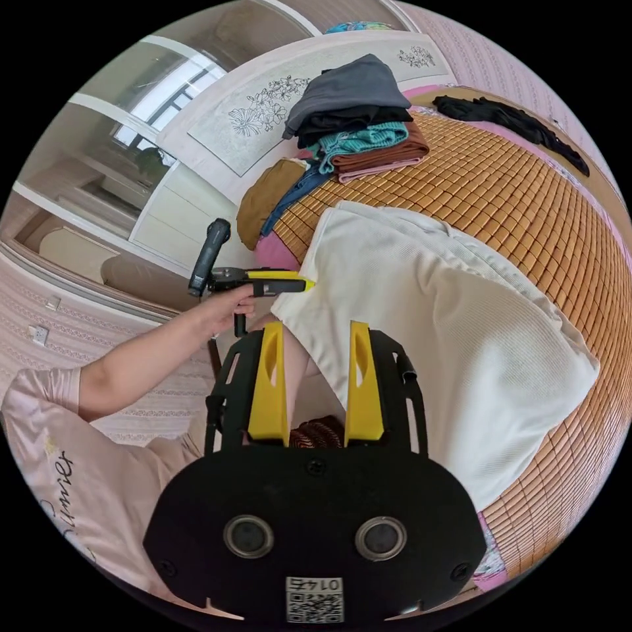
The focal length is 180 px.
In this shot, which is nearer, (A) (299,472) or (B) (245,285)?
(A) (299,472)

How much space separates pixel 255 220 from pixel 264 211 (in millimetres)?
44

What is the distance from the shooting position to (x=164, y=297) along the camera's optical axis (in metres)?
1.138

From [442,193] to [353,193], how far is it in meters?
0.216

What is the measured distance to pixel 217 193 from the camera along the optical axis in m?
0.712

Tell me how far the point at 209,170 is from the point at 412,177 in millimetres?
750

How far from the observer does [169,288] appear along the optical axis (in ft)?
3.665

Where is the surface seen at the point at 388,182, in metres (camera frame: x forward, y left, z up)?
(0.359, -0.178, 0.344)

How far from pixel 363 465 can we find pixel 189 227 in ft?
3.754

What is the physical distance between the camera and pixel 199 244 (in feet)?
2.863

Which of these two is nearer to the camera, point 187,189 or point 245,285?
point 245,285

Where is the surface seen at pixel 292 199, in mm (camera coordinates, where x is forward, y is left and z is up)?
(475, 71, 362)

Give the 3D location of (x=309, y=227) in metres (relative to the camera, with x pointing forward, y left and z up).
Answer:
(0.443, 0.018, 0.246)

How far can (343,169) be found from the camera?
389 millimetres

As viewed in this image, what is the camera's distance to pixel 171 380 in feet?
2.870

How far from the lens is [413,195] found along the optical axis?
0.317 m

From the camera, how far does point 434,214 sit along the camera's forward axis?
11.21 inches

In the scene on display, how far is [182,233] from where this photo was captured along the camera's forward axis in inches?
30.36

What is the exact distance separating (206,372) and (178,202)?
41.88 inches

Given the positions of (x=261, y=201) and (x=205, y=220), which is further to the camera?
(x=205, y=220)

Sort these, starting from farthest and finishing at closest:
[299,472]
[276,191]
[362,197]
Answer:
[276,191]
[362,197]
[299,472]

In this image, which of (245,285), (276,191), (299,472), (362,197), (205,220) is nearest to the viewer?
(299,472)

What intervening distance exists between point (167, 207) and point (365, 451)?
1.124 meters
